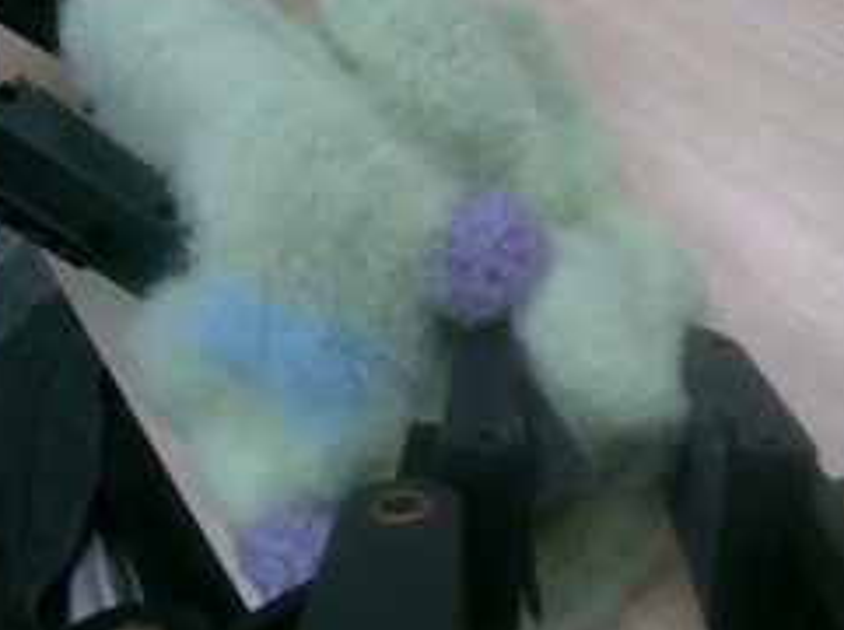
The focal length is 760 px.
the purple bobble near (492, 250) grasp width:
1.6 cm
